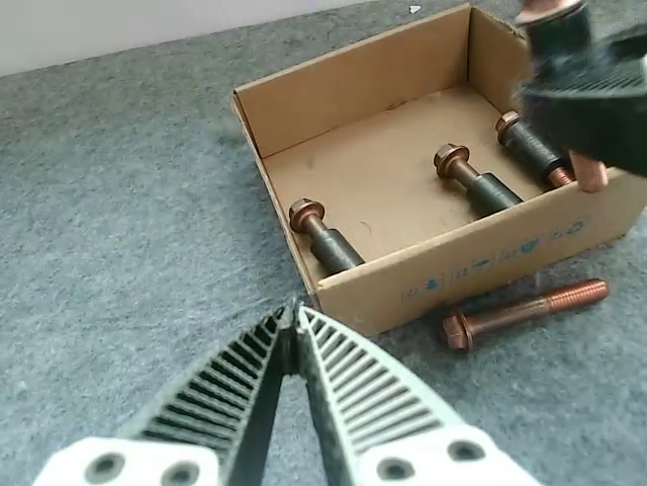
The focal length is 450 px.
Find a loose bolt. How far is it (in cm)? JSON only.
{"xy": [526, 313], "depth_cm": 19.7}
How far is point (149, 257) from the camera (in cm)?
26.8
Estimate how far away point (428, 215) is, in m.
0.246
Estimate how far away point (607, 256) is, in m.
0.213
